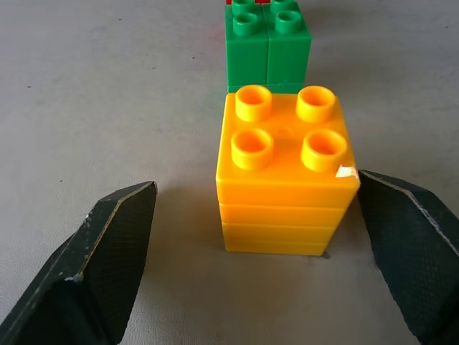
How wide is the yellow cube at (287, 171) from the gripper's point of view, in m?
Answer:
0.033 m, roughly.
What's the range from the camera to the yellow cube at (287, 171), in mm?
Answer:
That's 67 mm.
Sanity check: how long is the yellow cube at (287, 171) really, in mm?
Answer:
Approximately 49 mm.
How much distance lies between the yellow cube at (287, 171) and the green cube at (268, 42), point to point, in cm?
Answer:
The distance is about 6.3 cm.
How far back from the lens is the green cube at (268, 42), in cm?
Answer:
I'd say 10.7 cm.
